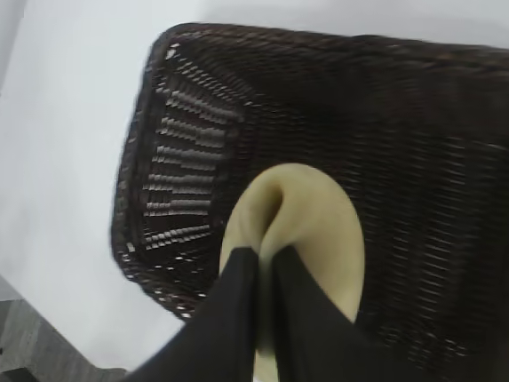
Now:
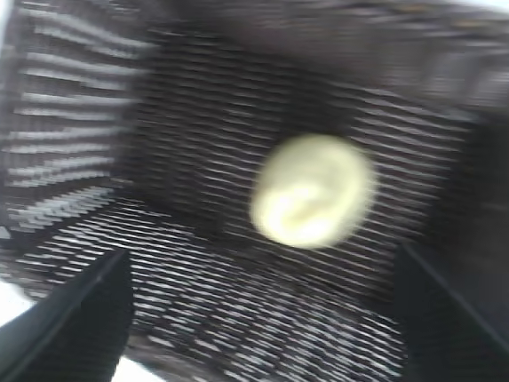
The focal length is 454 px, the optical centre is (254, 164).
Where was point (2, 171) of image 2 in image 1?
[134, 203]
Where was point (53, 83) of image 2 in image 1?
[172, 140]
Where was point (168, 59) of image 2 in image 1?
[254, 122]
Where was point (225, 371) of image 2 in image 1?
hidden
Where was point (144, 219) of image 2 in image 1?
hidden
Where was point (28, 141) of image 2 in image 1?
[155, 182]
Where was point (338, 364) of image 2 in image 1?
hidden
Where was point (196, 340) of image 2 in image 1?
hidden
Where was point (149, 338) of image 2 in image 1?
hidden
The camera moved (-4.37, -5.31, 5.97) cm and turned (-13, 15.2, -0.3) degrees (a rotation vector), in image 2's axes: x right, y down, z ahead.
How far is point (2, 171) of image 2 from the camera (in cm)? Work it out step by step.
In image 1: (134, 203)
Lens distortion: small
With the camera's turn undone = (134, 203) rotated by (13, -15.2, 0.3) degrees = (-10, 96)
Parallax in y = 96 − 171 = -75 px
Pixels from centre = 96 − 164 = -68 px
Depth = (focal length × move down − pixels from centre × move ahead) / parallax = (454 × (-5.31) − (-68) × 5.97) / (-75) = (-2410.74 − (-405.96)) / (-75) = -2004.78 / (-75) = 26.7 cm
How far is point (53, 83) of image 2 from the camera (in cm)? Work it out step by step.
In image 1: (172, 140)
Lens distortion: small
With the camera's turn undone = (172, 140) rotated by (13, -15.2, 0.3) degrees = (31, 25)
Parallax in y = 25 − 83 = -58 px
Pixels from centre = 25 − 164 = -139 px
Depth = (focal length × move down − pixels from centre × move ahead) / parallax = (454 × (-5.31) − (-139) × 5.97) / (-58) = (-2410.74 − (-829.83)) / (-58) = -1580.91 / (-58) = 27.3 cm
